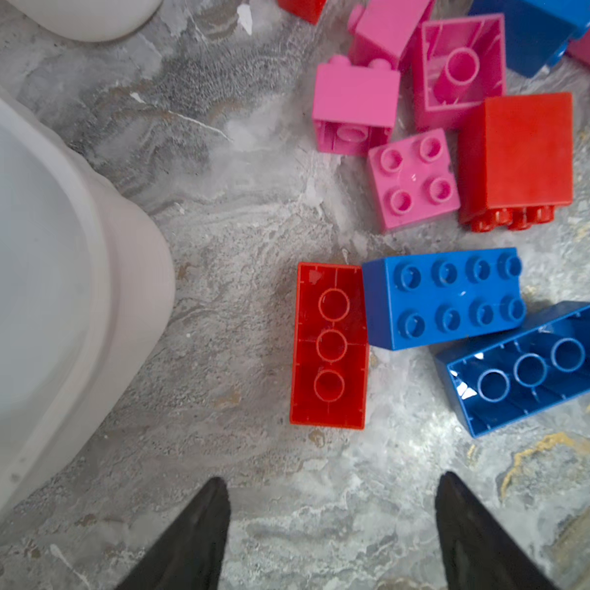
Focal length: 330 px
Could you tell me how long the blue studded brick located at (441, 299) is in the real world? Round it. 7 cm
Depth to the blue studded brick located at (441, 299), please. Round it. 13 cm
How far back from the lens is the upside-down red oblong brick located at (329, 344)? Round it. 14 cm
